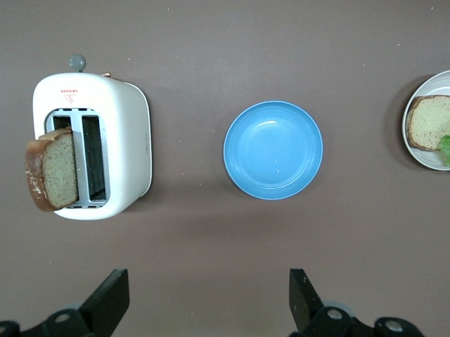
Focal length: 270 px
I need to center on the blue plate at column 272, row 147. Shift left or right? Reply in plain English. Relative to the end effector, the blue plate at column 272, row 147 falls on the right.
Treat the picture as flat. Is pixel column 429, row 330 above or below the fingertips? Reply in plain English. In the picture, pixel column 429, row 330 is below the fingertips.
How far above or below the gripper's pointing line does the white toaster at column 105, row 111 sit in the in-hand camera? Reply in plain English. In gripper coordinates, the vertical delta from the gripper's pointing axis to the white toaster at column 105, row 111 is 12.8cm up.
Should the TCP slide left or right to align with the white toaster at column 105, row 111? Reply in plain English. Relative to the end effector, the white toaster at column 105, row 111 falls on the left.
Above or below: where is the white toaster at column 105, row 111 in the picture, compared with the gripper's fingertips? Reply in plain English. In the picture, the white toaster at column 105, row 111 is above the gripper's fingertips.
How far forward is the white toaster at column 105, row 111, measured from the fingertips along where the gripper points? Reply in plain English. In the gripper's forward direction, the gap from the tips to the white toaster at column 105, row 111 measures 23.7cm.
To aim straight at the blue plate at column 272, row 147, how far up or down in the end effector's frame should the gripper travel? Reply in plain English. According to the wrist camera, the blue plate at column 272, row 147 sits relative to the claw's center line at 7.7cm up.
